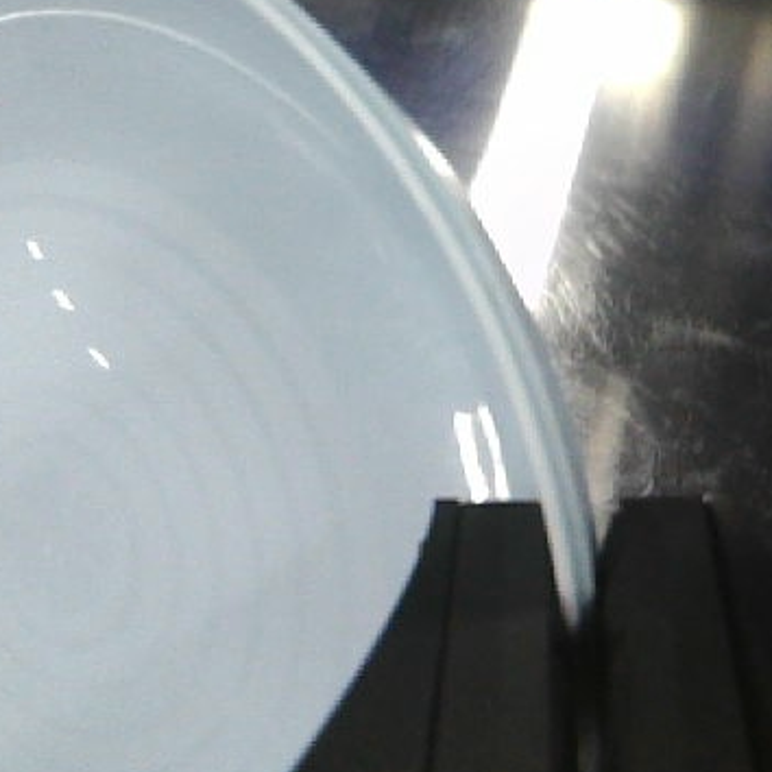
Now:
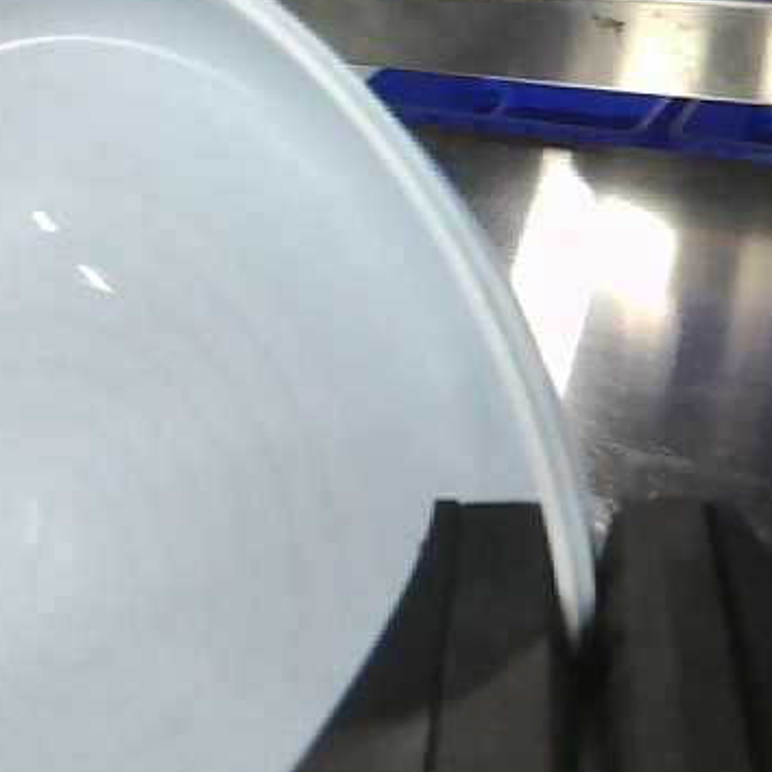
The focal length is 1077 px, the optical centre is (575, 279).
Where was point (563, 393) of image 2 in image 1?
[581, 244]
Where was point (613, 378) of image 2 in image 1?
[638, 226]
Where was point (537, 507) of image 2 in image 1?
on the gripper
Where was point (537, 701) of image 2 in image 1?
on the gripper
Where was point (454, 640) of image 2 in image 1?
on the gripper
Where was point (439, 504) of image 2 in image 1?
on the gripper
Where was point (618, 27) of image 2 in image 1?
out of view
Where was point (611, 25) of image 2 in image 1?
out of view
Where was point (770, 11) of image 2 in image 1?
out of view
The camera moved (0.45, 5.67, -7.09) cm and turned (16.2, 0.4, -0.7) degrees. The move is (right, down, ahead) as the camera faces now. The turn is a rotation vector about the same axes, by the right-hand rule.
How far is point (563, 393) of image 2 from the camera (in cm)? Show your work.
Same point in image 1: (581, 244)
Lens distortion: small
Without the rotation = (581, 244) rotated by (-16.2, -0.4, 0.7) degrees = (572, 554)
Disparity in y = 554 − 393 = 161 px
Pixels from centre = 554 − 279 = 275 px
Depth = (focal length × move down − pixels from centre × move ahead) ÷ disparity = (1077 × 5.67 − 275 × (-7.09)) ÷ 161 = (6106.59 − (-1949.75)) ÷ 161 = 8056.34 ÷ 161 = 50.0 cm
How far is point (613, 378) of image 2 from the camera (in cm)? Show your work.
Same point in image 1: (638, 226)
Lens distortion: small
Without the rotation = (638, 226) rotated by (-16.2, -0.4, 0.7) degrees = (631, 536)
Disparity in y = 536 − 378 = 158 px
Pixels from centre = 536 − 279 = 257 px
Depth = (focal length × move down − pixels from centre × move ahead) ÷ disparity = (1077 × 5.67 − 257 × (-7.09)) ÷ 158 = (6106.59 − (-1822.13)) ÷ 158 = 7928.72 ÷ 158 = 50.2 cm
